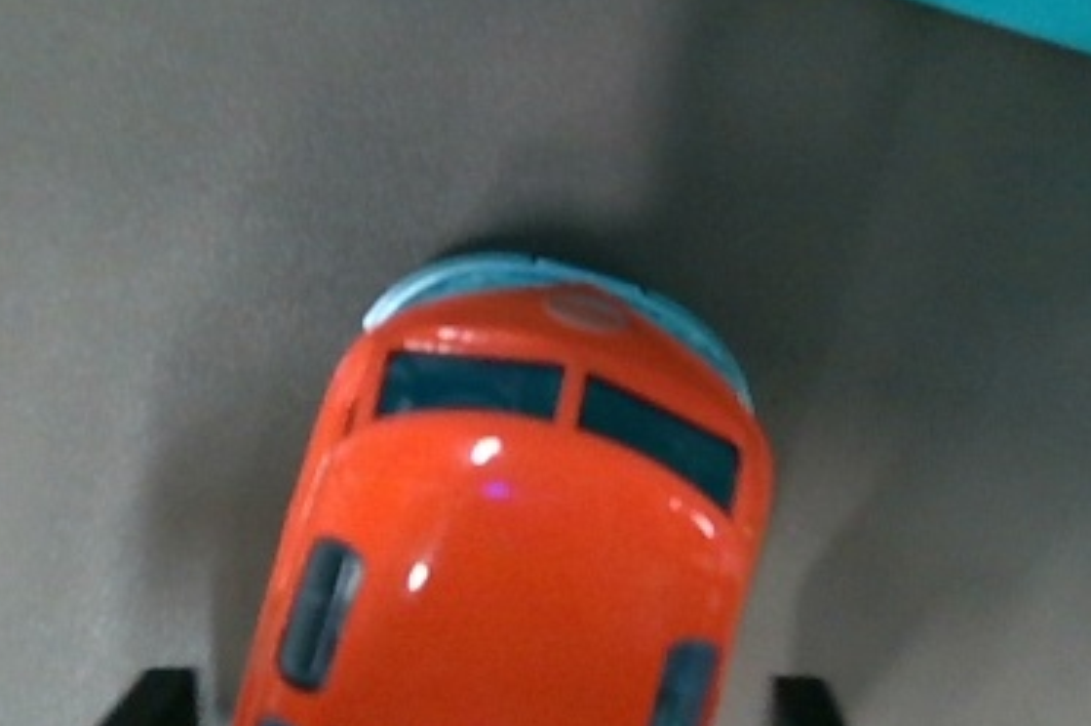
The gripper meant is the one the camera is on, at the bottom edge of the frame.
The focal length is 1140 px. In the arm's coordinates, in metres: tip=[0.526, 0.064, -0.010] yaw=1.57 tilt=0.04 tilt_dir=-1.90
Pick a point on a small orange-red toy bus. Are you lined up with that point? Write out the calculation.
Small orange-red toy bus: at (492, 701)
Where the gripper would land: (494, 712)
Offset right in the image ≈ 0.005 m
Offset up in the image ≈ 0.029 m
Image right, in the arm's axes = (cos(yaw), sin(yaw)) = (cos(1.57), sin(1.57)) = (0.001, 1.000)
Image up, in the arm's axes = (-sin(yaw), cos(yaw)) = (-1.000, 0.001)
Move = offset right · image right + offset up · image up = 0.005 · (0.001, 1.000) + 0.029 · (-1.000, 0.001) = (-0.029, 0.005) m
Target = tip + move = (0.526, 0.064) + (-0.029, 0.005) = (0.497, 0.069) m
Distance to move = √((-0.029)² + 0.005²) = 0.029 m
Lined up (within 0.02 m)? 0.029 ≥ 0.02, so no
